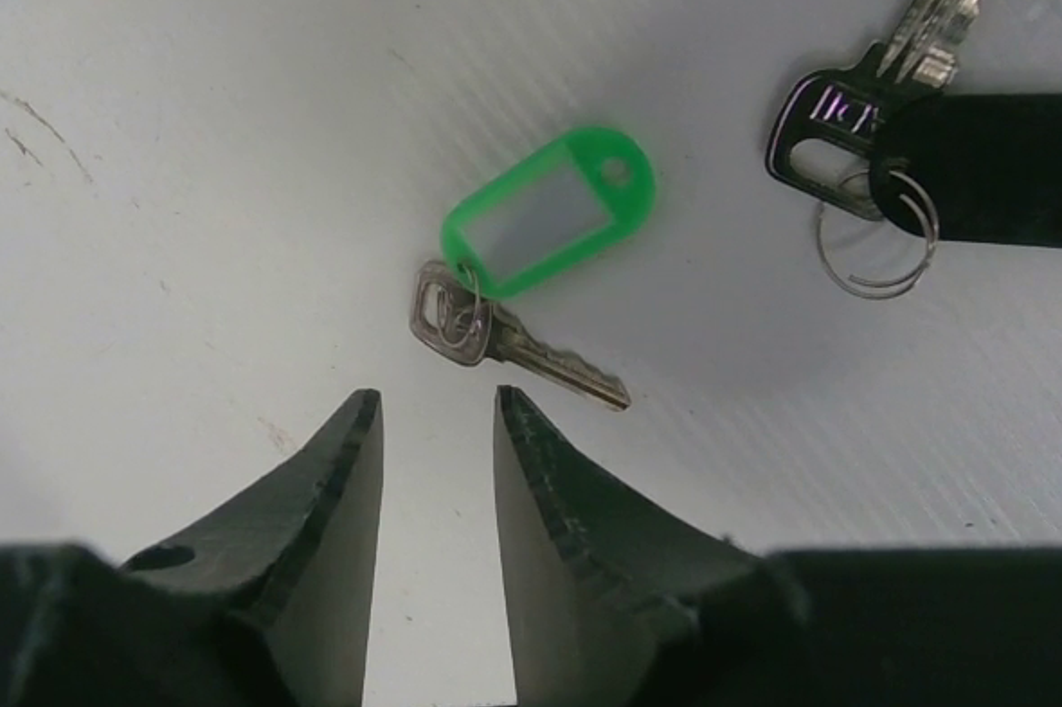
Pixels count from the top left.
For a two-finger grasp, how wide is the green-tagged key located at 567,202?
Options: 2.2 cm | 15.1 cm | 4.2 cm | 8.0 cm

2.2 cm

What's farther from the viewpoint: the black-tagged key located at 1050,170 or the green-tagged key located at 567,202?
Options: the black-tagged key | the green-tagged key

the green-tagged key

